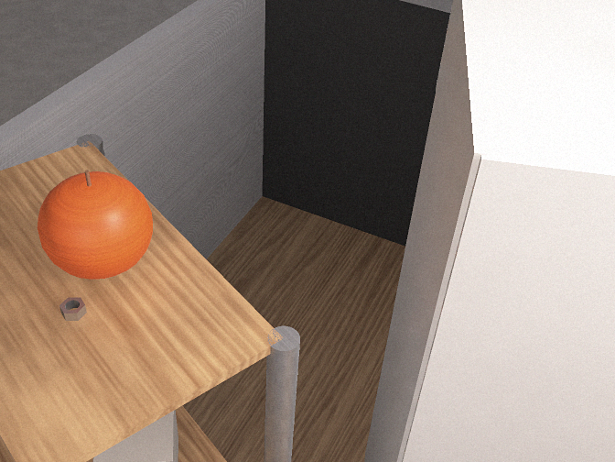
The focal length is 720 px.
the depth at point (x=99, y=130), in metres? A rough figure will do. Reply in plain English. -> 0.77 meters, roughly.
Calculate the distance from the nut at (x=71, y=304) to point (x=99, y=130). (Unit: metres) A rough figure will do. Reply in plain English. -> They're about 0.38 meters apart.
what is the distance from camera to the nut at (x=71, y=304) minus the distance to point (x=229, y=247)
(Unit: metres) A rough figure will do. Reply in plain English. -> Looks like -0.72 meters.
